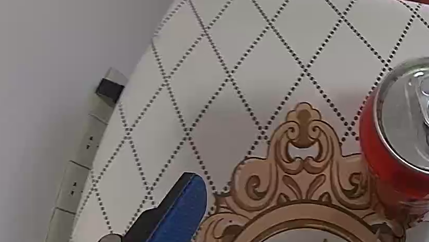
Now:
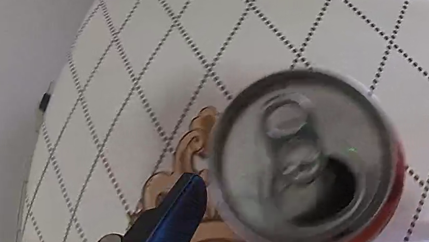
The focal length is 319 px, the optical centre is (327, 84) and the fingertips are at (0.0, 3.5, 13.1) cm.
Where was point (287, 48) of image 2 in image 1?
[377, 58]
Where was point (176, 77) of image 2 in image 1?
[271, 73]
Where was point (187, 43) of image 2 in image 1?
[282, 44]
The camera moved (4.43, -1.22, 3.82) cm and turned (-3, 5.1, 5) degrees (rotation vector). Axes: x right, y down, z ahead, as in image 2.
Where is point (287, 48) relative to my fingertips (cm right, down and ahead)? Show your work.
Same point in image 1: (377, 58)
Lens distortion: small
With the camera's turn undone = (377, 58) rotated by (3, -5.1, -5) degrees = (345, 38)
Shift in x = 345 - 287 = 58 px
Pixels from centre = 345 - 327 = 18 px
Depth = (focal length * move right - pixels from centre * move ahead) / shift = (319 * 4.43 - 18 * 3.82) / 58 = (1413.17 - 68.76) / 58 = 1344.41 / 58 = 23.2 cm
Right of the camera = (x - centre x) * depth / focal length = (287 - 327) * 23.2 / 319 = -2.9 cm
Down from the camera = (y - centre y) * depth / focal length = (48 - 84) * 23.2 / 319 = -2.6 cm
From the fingertips = (right, down, depth) - fingertips = (-2.9, -2.6, 23.2) - (0.0, 3.5, 13.1) = (-2.9, -6.1, 10.1) cm
Would the fingertips close on that exact spot? no
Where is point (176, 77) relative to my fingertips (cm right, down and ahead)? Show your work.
Same point in image 1: (271, 73)
Lens distortion: too large to triangulate
Depth ≈ 22.6 cm
Right of the camera ≈ -11.6 cm
Down from the camera ≈ -0.6 cm
From the fingertips = (right, down, depth) - fingertips = (-11.6, -0.6, 22.6) - (0.0, 3.5, 13.1) = (-11.6, -4.1, 9.5) cm
Would the fingertips close on that exact spot? no
